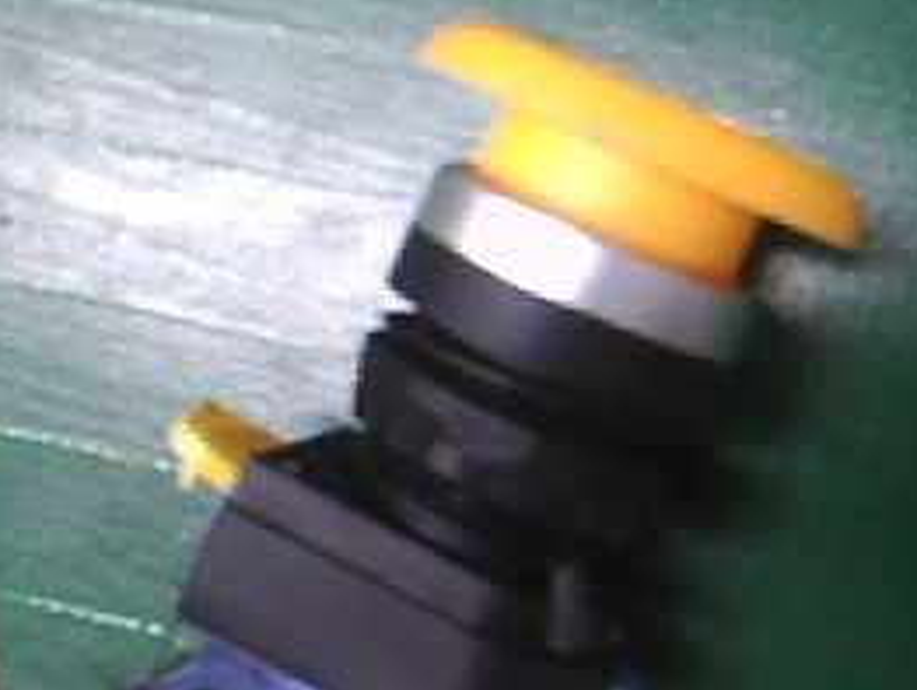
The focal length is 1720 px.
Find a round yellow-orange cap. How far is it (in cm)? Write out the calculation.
Position in the image: (596, 145)
Endpoints: (601, 235), (664, 94)
Size in the image = sqrt((664 - 601)^2 + (235 - 94)^2) = 154 px
Physical size: about 1.3 cm
Depth = focal length * physical size / size in the image = 1720 * 1.3 / 154 = 14.5 cm
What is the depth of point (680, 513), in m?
0.154
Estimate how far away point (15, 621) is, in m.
0.164
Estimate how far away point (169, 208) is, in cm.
16.5
